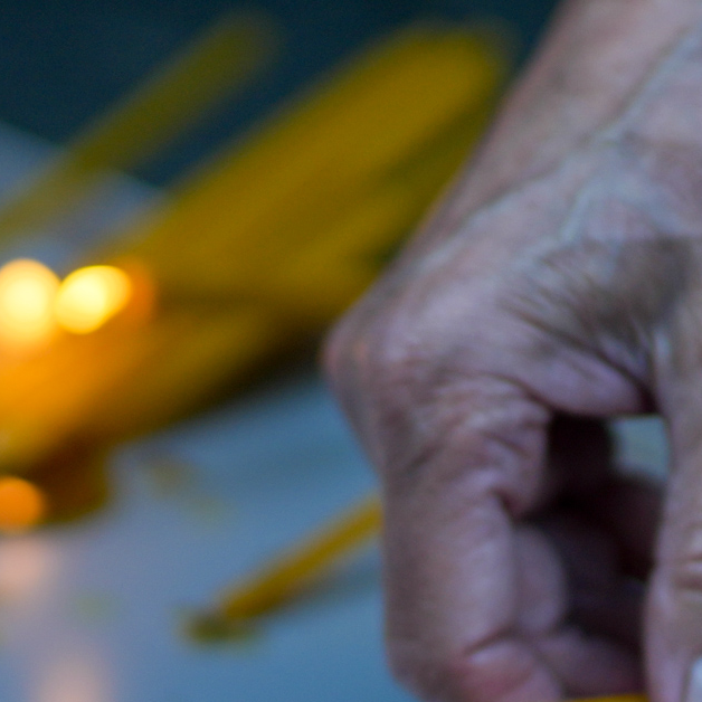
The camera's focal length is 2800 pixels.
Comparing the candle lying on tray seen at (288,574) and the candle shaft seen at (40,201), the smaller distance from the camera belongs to the candle lying on tray.
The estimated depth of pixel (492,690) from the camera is 0.47 m.
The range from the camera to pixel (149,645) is 0.54 m.
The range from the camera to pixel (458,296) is 0.46 m.
